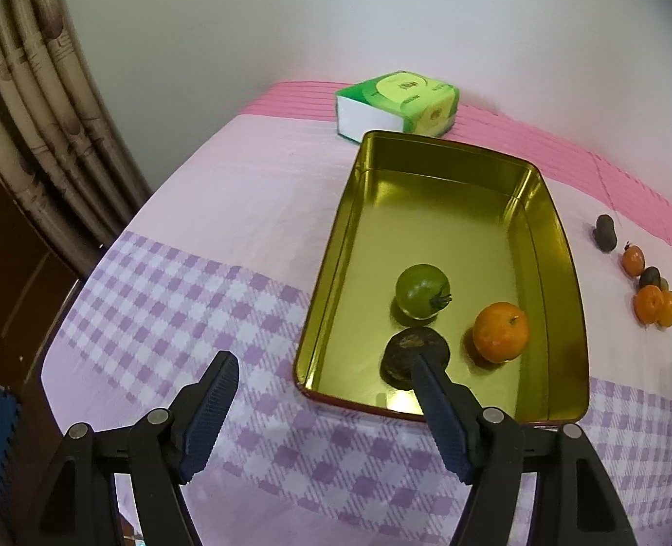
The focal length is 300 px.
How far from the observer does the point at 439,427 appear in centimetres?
8.3

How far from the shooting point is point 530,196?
9.74 inches

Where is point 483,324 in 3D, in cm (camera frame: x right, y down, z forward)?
(9.5, 3.3, 17.4)

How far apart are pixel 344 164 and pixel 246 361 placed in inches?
8.80

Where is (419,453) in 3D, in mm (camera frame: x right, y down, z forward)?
(52, 111, 157)

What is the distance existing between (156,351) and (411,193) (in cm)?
26.5

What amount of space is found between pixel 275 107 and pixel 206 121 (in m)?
0.326

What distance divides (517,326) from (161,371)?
25.1 centimetres

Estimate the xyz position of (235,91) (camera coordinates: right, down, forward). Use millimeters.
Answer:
(-208, -385, 526)

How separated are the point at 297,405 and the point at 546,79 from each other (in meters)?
0.527

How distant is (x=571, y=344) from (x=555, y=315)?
35 mm

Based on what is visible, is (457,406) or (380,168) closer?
(457,406)

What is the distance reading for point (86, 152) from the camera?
64.0cm

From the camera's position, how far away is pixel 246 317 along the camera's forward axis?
0.210 metres

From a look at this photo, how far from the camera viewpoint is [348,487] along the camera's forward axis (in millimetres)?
147

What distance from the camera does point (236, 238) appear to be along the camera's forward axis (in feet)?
0.842

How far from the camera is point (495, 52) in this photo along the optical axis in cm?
30.9

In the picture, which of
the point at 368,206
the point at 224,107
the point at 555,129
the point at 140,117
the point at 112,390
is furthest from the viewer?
the point at 140,117

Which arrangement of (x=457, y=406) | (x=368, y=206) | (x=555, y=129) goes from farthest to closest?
1. (x=555, y=129)
2. (x=368, y=206)
3. (x=457, y=406)

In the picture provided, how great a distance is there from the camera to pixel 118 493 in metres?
0.131

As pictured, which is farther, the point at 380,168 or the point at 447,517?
the point at 380,168

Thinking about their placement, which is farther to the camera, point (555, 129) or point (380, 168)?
point (555, 129)

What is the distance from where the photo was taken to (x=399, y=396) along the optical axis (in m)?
0.177
